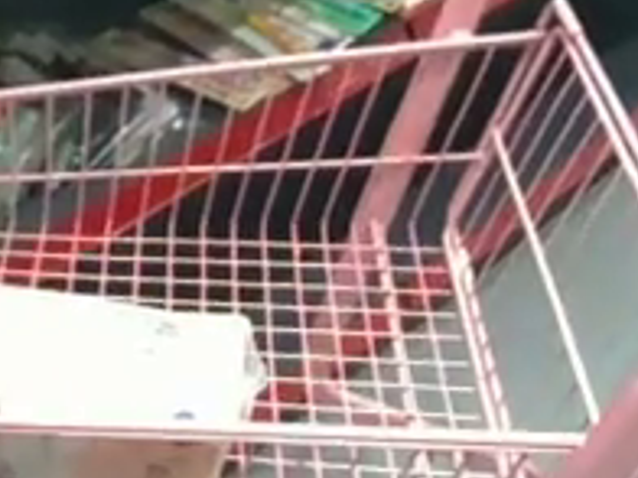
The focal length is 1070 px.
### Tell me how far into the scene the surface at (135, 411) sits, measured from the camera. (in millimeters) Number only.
524

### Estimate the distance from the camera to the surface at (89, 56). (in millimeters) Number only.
1126

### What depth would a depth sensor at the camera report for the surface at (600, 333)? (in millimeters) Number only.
1605

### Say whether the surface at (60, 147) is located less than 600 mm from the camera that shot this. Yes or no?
No

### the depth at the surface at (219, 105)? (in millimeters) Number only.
1084

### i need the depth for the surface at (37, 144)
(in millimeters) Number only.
960

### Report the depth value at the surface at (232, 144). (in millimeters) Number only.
1087

